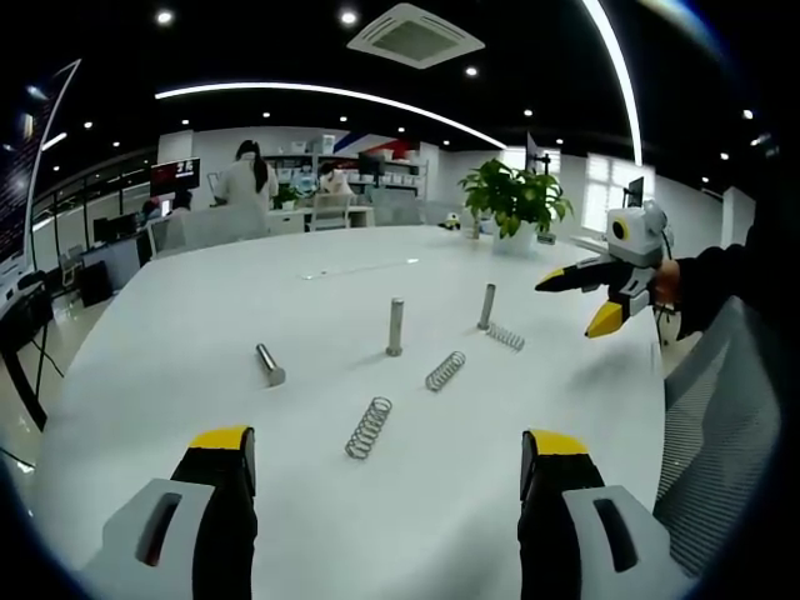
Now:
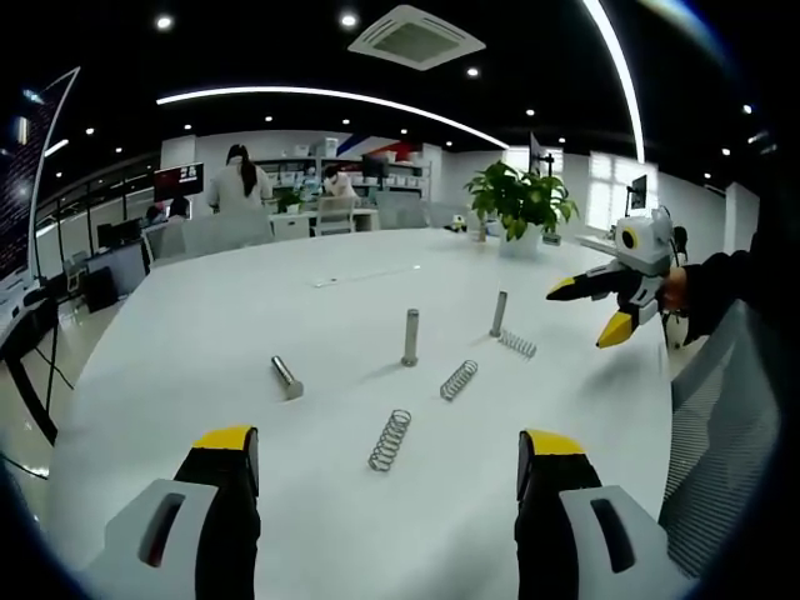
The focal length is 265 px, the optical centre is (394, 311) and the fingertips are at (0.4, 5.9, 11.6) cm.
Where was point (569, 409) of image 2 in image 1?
[558, 402]
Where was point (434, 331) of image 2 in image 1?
[422, 325]
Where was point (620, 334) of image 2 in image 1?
[610, 323]
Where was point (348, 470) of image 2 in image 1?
[328, 458]
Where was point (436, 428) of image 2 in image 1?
[420, 417]
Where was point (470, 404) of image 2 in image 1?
[457, 395]
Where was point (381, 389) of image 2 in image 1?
[364, 378]
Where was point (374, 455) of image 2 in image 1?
[351, 442]
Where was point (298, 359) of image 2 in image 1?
[284, 349]
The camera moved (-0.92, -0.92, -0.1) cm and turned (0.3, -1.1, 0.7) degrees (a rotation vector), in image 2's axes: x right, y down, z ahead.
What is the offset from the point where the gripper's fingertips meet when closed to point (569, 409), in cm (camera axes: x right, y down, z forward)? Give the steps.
In image 1: (558, 402)
Lens distortion: too large to triangulate
Depth ≈ 19.7 cm
Right of the camera ≈ 16.4 cm
Down from the camera ≈ 9.2 cm
From the fingertips = (right, down, depth) - fingertips = (16.4, 9.2, 19.7) - (0.4, 5.9, 11.6) = (16.0, 3.3, 8.1) cm
If I closed now, would that point be between the fingertips? no
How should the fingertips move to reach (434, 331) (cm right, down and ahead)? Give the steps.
In image 1: (422, 325)
Lens distortion: small
Without the rotation = (422, 325) rotated by (-0.3, 1.1, -0.7) degrees = (427, 326)
Disparity in x = 427 - 434 = -7 px, too small to triangulate
Depth ≈ 33.6 cm
Right of the camera ≈ 5.1 cm
Down from the camera ≈ 2.7 cm
From the fingertips = (right, down, depth) - fingertips = (5.1, 2.7, 33.6) - (0.4, 5.9, 11.6) = (4.7, -3.2, 22.0) cm
If I closed now, would that point be between the fingertips? no
